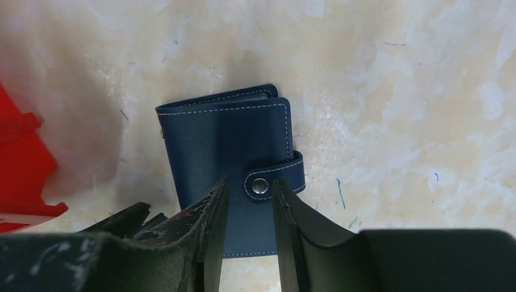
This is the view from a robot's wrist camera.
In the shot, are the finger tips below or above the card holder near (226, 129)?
below
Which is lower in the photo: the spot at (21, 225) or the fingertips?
the spot at (21, 225)
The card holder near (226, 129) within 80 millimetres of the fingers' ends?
yes
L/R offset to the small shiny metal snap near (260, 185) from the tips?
5 millimetres right
